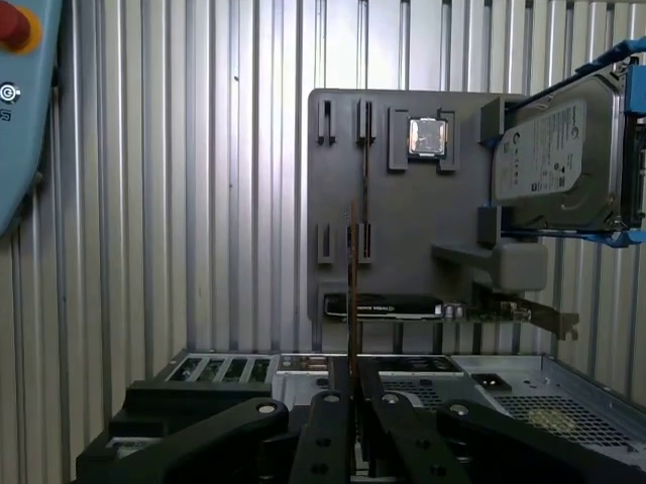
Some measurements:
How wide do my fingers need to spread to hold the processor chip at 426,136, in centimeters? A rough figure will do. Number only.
3
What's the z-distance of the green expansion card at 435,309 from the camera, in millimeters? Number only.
306
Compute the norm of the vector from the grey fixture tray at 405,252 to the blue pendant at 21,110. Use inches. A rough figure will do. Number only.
14
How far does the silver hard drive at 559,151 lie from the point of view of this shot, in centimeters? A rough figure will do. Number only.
27
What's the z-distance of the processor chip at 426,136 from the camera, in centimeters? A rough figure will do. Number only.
35
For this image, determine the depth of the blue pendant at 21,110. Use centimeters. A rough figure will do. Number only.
32
